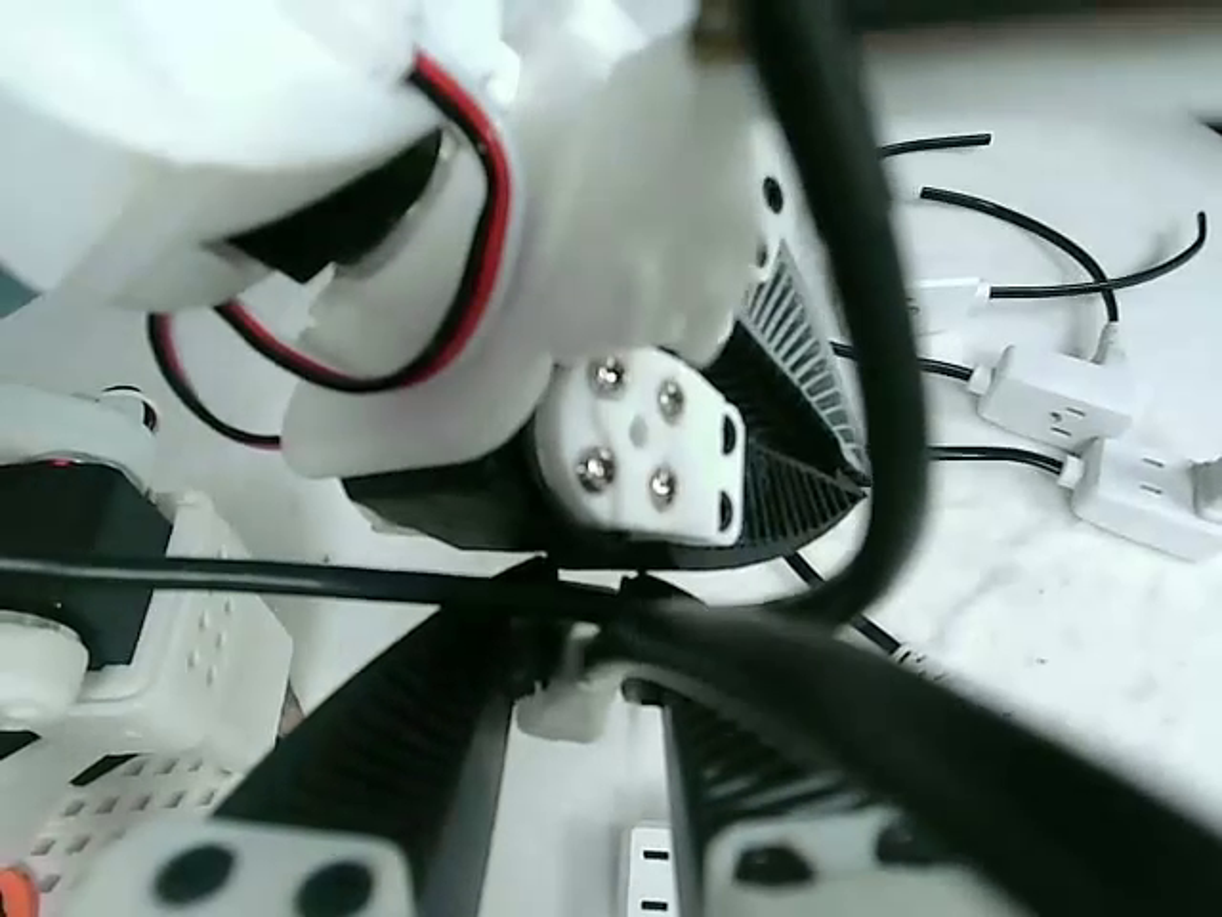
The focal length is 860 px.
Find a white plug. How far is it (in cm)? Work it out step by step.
Position in the image: (1152, 497)
Edge pixels: (1133, 539), (1158, 451)
Apparent size = √((1158 - 1133)² + (539 - 451)²) = 91 px
Real size ≈ 3.2 cm
Depth = focal length · real size / apparent size = 860 · 3.2 / 91 = 30.2 cm
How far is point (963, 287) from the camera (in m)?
0.337
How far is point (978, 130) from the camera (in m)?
0.432
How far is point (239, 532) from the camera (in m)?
0.294
